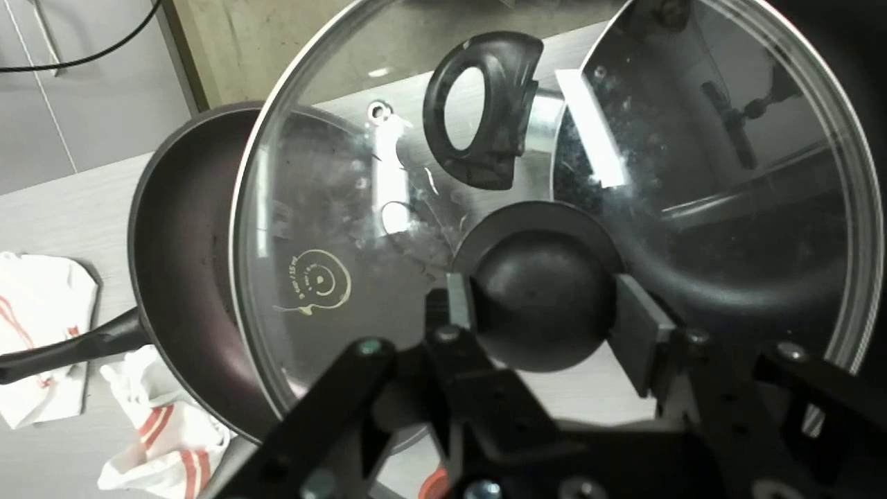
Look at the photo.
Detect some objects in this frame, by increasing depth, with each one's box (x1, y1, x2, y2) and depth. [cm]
- black cooking pot: [423, 0, 884, 370], 20.5 cm
- black frying pan: [0, 103, 279, 441], 47.1 cm
- white red striped towel: [98, 345, 231, 499], 55.6 cm
- white red striped towel: [0, 252, 98, 428], 59.1 cm

